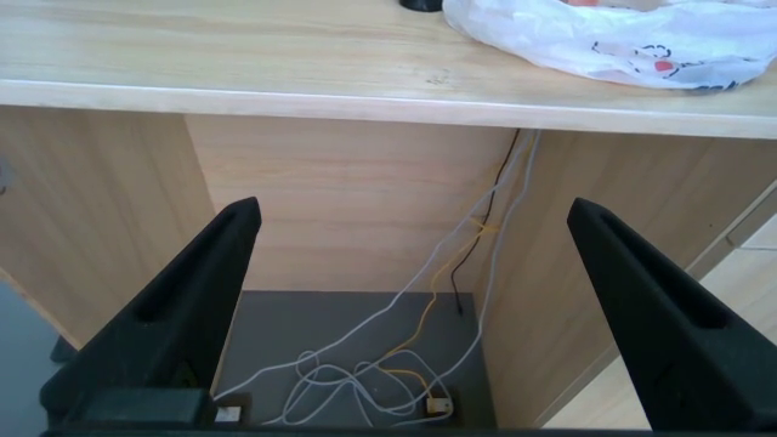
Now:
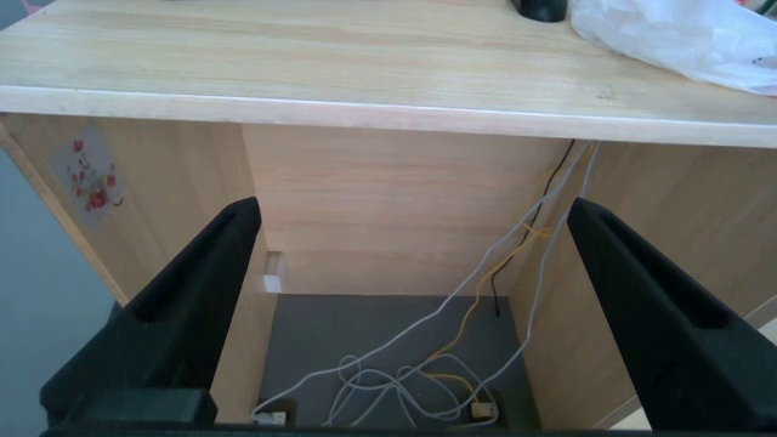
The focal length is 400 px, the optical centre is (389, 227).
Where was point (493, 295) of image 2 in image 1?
[453, 291]
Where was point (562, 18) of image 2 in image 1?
[439, 8]
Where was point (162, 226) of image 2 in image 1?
[69, 217]
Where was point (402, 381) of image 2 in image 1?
[358, 377]
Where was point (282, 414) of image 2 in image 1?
[237, 409]
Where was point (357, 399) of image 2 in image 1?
[313, 395]
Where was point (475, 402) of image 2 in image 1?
[429, 397]
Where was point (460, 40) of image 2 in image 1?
[317, 29]
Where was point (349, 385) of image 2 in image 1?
[305, 380]
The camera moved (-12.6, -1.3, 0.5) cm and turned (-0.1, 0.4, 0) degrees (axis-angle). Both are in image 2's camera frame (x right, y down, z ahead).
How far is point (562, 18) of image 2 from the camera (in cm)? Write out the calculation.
Same point in image 1: (439, 8)
Lens distortion: small
With the camera's turn undone = (439, 8) rotated by (0.1, -0.4, 0) degrees = (436, 7)
Parallax in x = 436 - 562 = -126 px
Pixels from centre = 436 - 389 = 47 px
Depth = (focal length * move right - pixels from centre * move ahead) / parallax = (400 * (-12.6) - 47 * 0.5) / (-126) = (-5040 - 23.5) / (-126) = -5063.5 / (-126) = 40.2 cm
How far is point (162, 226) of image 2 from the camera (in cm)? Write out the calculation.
Same point in image 1: (69, 217)
Lens distortion: small
With the camera's turn undone = (69, 217) rotated by (0.1, -0.4, 0) degrees = (64, 216)
Parallax in x = 64 - 162 = -98 px
Pixels from centre = 64 - 389 = -325 px
Depth = (focal length * move right - pixels from centre * move ahead) / parallax = (400 * (-12.6) - (-325) * 0.5) / (-98) = (-5040 - (-162.5)) / (-98) = -4877.5 / (-98) = 49.8 cm
